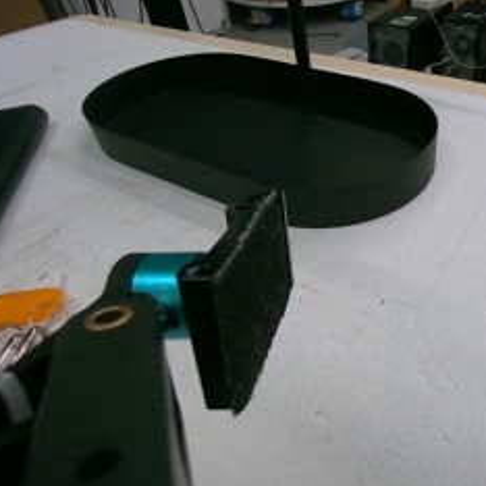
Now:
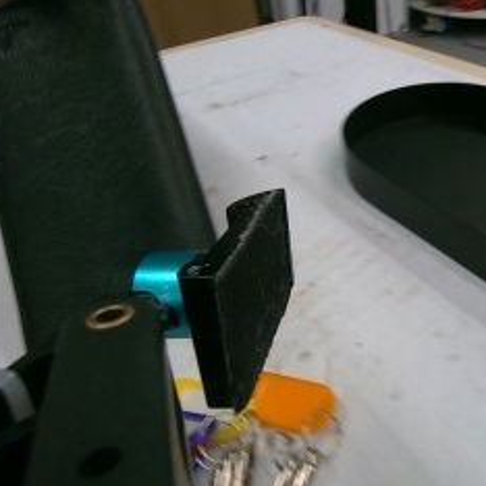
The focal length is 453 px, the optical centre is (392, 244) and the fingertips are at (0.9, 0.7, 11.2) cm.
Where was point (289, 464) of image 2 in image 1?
[14, 343]
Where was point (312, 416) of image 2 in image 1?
[36, 307]
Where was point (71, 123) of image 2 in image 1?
out of view
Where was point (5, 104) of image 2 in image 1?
out of view
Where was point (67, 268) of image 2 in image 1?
out of view
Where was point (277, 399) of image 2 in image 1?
[9, 306]
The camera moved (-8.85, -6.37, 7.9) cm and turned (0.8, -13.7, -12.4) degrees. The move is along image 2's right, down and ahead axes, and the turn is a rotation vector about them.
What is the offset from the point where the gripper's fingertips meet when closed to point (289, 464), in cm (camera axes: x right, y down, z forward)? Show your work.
Same point in image 1: (14, 343)
Lens distortion: small
Without the rotation = (14, 343) rotated by (-0.8, 13.7, 12.4) degrees = (158, 274)
Parallax in y = 274 - 464 = -190 px
Pixels from centre = 274 - 244 = 30 px
Depth = (focal length * move down - pixels from centre * move ahead) / parallax = (453 * (-6.37) - 30 * 7.9) / (-190) = (-2885.61 - 237) / (-190) = -3122.61 / (-190) = 16.4 cm
Right of the camera = (x - centre x) * depth / focal length = (289 - 392) * 16.4 / 453 = -3.7 cm
Down from the camera = (y - centre y) * depth / focal length = (464 - 244) * 16.4 / 453 = 8.0 cm
Offset = (right, down, depth) - fingertips = (-3.7, 8.0, 16.4) - (0.9, 0.7, 11.2) = (-4.6, 7.3, 5.2) cm
Between the fingers? no
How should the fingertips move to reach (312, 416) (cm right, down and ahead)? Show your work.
Same point in image 1: (36, 307)
Lens distortion: small
Without the rotation = (36, 307) rotated by (-0.8, 13.7, 12.4) degrees = (180, 248)
Parallax in y = 248 - 416 = -168 px
Pixels from centre = 248 - 244 = 4 px
Depth = (focal length * move down - pixels from centre * move ahead) / parallax = (453 * (-6.37) - 4 * 7.9) / (-168) = (-2885.61 - 31.6) / (-168) = -2917.21 / (-168) = 17.4 cm
Right of the camera = (x - centre x) * depth / focal length = (312 - 392) * 17.4 / 453 = -3.1 cm
Down from the camera = (y - centre y) * depth / focal length = (416 - 244) * 17.4 / 453 = 6.6 cm
Offset = (right, down, depth) - fingertips = (-3.1, 6.6, 17.4) - (0.9, 0.7, 11.2) = (-4.0, 5.9, 6.2) cm
Between the fingers? no
